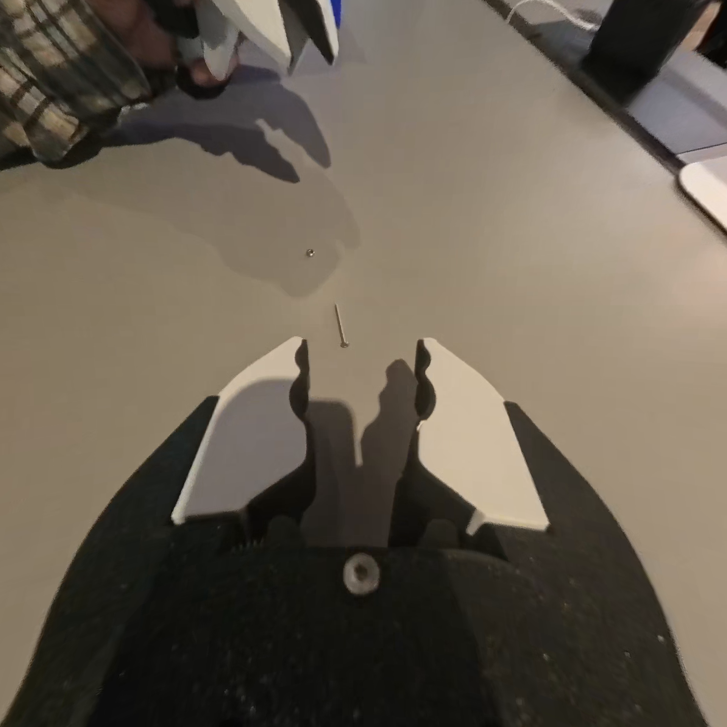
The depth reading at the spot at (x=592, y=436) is 17 cm.
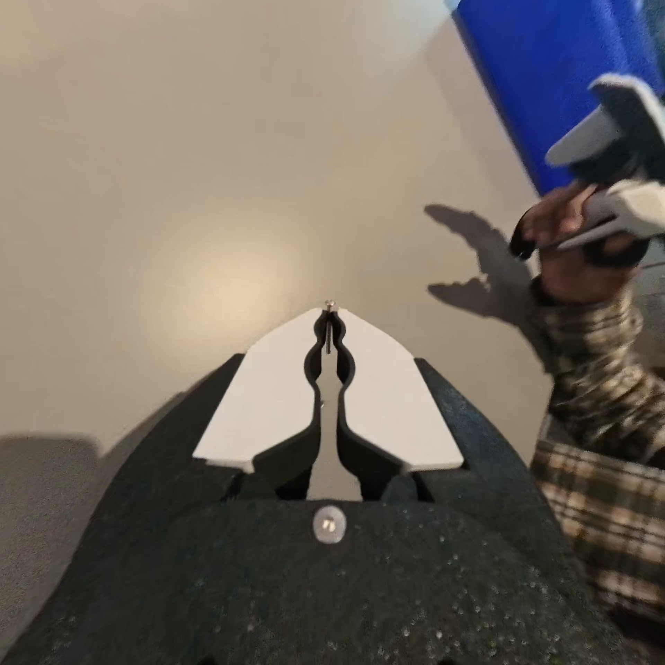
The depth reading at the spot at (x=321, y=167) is 21 cm.
